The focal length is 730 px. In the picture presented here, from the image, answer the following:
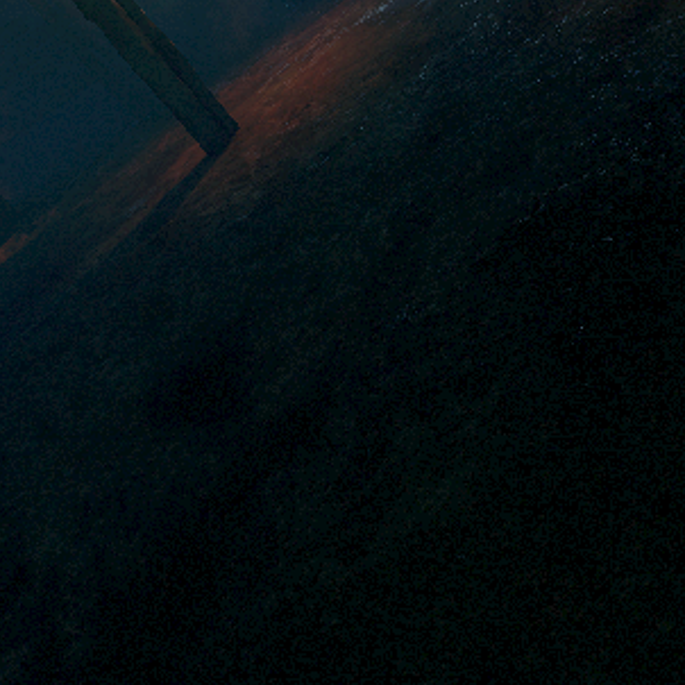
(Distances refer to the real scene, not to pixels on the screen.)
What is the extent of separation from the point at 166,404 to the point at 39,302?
175 inches

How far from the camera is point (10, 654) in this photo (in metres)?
4.16

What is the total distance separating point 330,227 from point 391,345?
1.82 metres

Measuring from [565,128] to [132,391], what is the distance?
11.4ft

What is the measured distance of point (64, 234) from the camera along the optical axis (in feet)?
34.4

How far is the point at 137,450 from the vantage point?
16.2 ft

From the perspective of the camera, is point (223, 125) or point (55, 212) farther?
point (55, 212)

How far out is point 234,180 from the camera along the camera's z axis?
779 cm

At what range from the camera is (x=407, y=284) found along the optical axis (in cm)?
427

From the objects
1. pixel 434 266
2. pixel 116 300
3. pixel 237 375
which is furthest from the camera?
pixel 116 300

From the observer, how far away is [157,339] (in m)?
5.90

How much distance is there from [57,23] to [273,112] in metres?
6.71

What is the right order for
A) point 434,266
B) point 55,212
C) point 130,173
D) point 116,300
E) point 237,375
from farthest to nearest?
point 55,212 > point 130,173 > point 116,300 > point 237,375 > point 434,266

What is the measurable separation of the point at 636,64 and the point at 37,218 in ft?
34.5

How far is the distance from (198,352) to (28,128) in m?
11.4

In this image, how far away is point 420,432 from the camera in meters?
3.35

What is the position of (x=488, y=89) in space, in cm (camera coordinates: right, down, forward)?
(116, -203, 547)

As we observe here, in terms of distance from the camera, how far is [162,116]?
42.9ft

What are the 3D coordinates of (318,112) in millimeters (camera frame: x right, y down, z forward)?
(-250, -2551, 7835)

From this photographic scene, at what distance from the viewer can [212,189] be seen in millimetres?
8012

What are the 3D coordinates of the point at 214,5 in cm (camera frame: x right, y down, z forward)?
(-240, -639, 1346)

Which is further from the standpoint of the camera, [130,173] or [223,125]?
[130,173]
